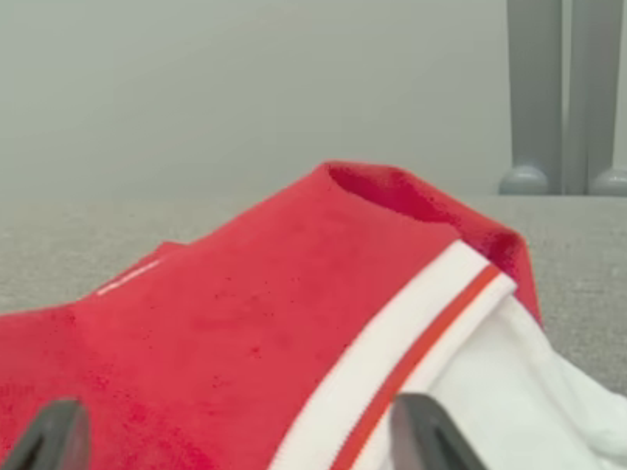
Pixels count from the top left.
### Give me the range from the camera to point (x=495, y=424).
Approx. 0.166 m.

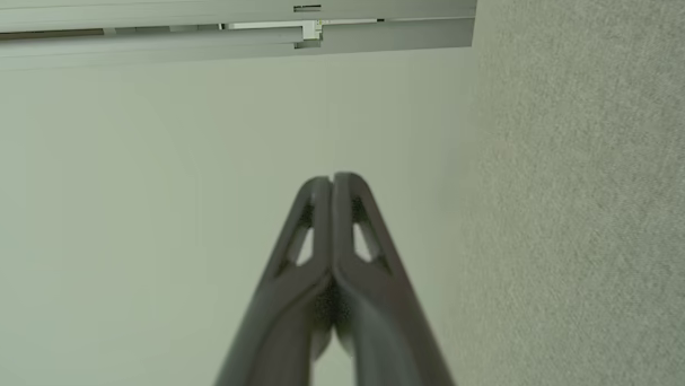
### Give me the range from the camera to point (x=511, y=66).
Approx. 0.327 m.

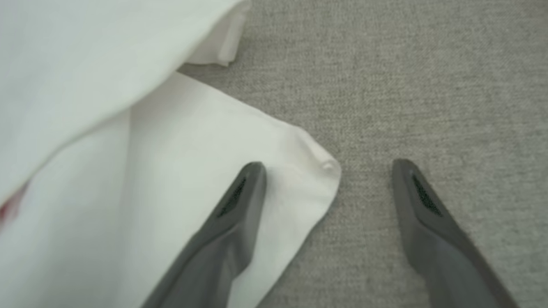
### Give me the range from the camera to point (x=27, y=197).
Approx. 0.093 m.

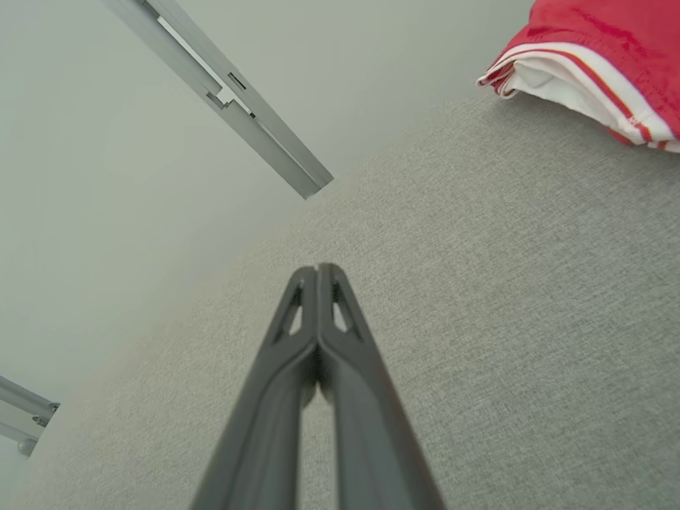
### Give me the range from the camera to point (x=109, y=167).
Approx. 0.769 m.

